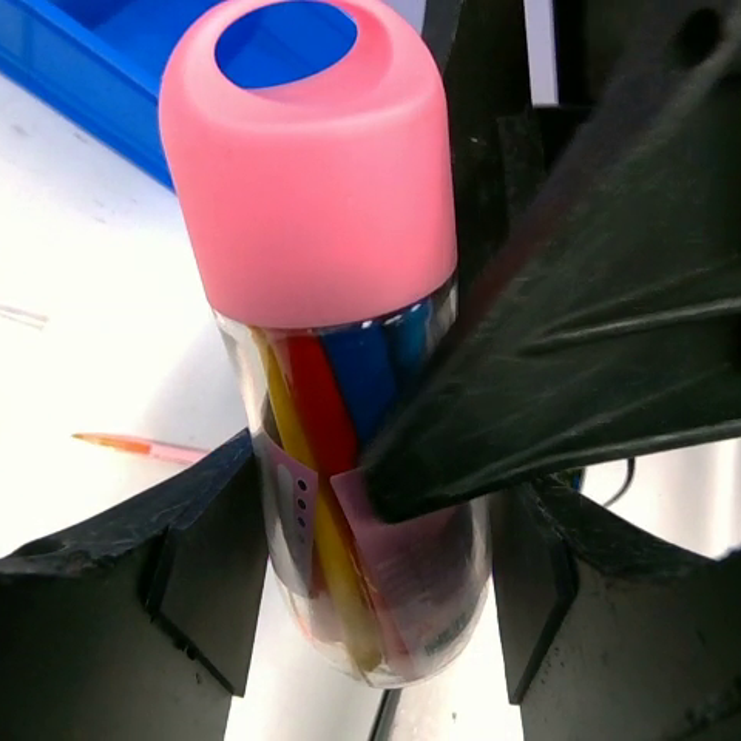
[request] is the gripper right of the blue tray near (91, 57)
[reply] Yes
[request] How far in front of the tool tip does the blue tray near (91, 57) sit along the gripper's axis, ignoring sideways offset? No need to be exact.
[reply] 12 in
